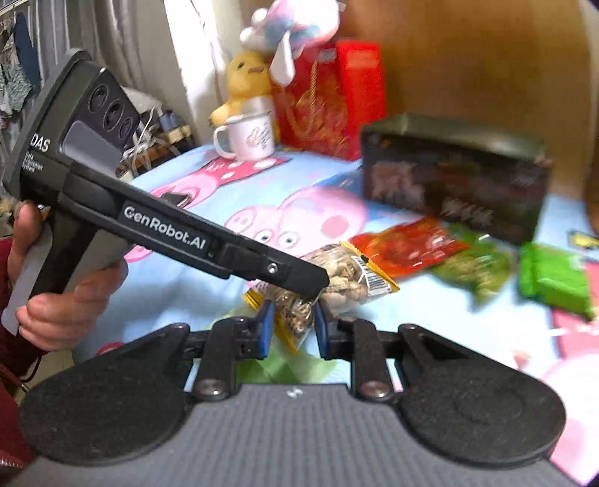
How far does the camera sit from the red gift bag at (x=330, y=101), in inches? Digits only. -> 16.2
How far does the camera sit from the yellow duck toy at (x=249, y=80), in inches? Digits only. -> 20.2
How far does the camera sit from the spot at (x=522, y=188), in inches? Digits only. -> 7.0
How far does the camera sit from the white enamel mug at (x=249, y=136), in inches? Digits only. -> 19.8
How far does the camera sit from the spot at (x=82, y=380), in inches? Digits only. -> 1.9
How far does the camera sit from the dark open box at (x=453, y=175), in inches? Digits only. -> 8.9
